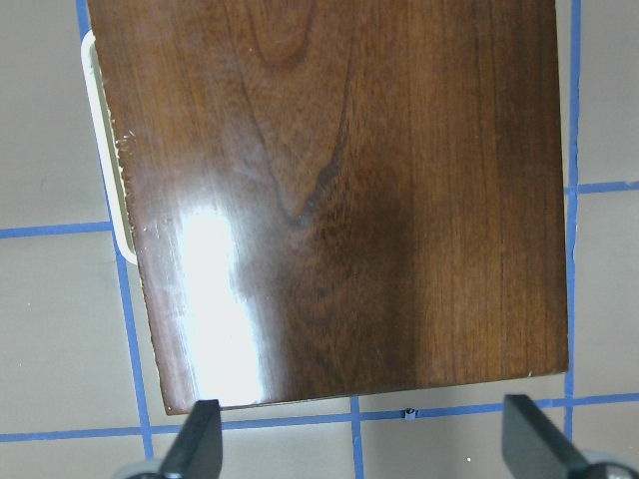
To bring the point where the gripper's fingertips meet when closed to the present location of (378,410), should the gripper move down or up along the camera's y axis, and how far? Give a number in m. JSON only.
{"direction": "down", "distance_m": 0.133}

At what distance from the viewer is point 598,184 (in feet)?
1.575

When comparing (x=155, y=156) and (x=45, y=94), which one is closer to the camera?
(x=155, y=156)

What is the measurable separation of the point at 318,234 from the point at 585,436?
456 mm

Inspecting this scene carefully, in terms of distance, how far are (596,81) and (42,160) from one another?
57.3 cm

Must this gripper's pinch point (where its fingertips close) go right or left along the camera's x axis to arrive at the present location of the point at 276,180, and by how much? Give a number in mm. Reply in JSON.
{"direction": "left", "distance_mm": 40}

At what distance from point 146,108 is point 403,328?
0.661ft

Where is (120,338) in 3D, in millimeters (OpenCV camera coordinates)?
(-224, 108, 514)

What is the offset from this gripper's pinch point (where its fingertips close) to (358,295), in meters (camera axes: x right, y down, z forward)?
(0.010, -0.024, 0.124)

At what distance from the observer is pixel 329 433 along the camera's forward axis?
526 mm

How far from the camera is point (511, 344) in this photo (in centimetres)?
28.9

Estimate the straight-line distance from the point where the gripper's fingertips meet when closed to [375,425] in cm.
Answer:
39.6

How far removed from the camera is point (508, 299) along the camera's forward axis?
0.933 ft

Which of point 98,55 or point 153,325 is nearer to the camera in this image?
point 98,55

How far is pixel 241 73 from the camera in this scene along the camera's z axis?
0.860 feet

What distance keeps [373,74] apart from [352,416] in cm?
39.0

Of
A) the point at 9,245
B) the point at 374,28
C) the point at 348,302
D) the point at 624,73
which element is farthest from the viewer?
the point at 9,245

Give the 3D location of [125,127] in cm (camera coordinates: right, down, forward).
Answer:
(-11.4, -6.6, 26.7)

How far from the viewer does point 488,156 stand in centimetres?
26.9

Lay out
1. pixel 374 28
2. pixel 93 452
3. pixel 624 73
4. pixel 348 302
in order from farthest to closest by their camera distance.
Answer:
1. pixel 93 452
2. pixel 624 73
3. pixel 348 302
4. pixel 374 28

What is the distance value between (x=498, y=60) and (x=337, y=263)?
148 millimetres

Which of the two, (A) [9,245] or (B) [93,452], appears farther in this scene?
(B) [93,452]

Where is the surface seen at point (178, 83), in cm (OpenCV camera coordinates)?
(-8.2, -9.0, 26.3)

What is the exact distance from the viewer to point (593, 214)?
486 millimetres

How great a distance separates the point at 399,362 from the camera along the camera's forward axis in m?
0.292

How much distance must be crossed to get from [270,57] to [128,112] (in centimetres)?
8.7

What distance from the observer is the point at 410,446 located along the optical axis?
0.528m
